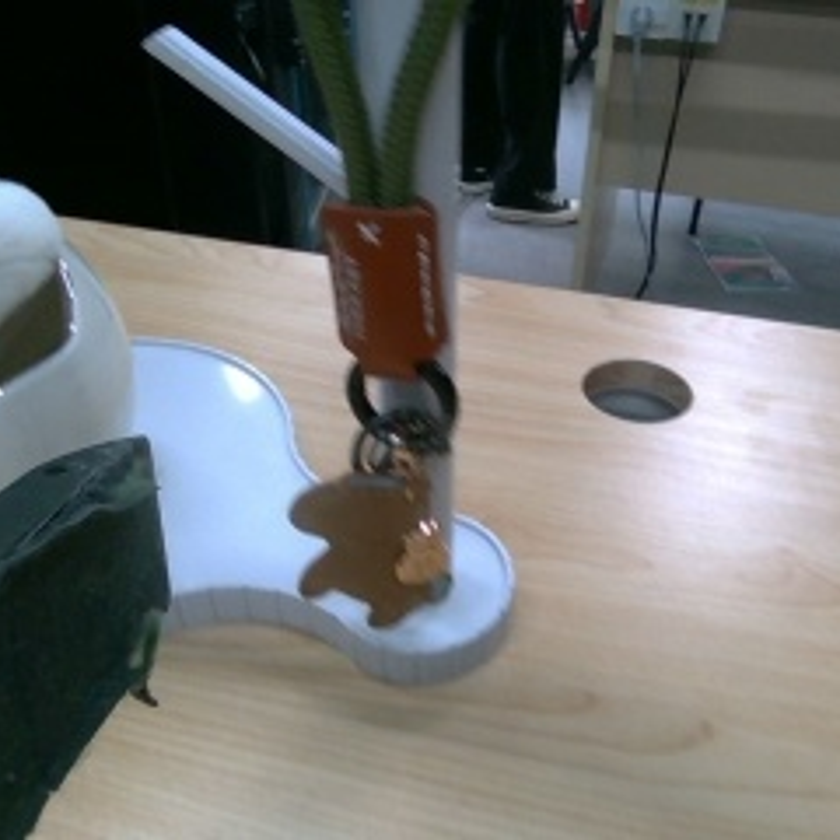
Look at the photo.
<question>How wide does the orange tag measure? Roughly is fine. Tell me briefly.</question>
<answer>0.02 m, roughly.</answer>
